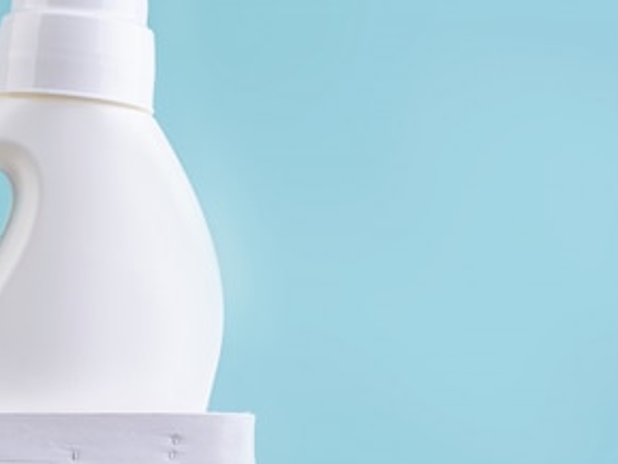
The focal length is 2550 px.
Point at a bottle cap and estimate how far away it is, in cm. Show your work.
Location: (78, 31)
Opposite edges: (1, 31), (150, 31)
Apparent size = 150 - 1 = 149 px
Physical size ≈ 6.0 cm
Depth = focal length · physical size / apparent size = 2550 · 6.0 / 149 = 102.7 cm
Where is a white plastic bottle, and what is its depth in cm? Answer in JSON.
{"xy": [67, 232], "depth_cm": 99.2}
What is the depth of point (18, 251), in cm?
99.1
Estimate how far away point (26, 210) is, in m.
1.00
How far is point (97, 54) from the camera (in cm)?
101.7
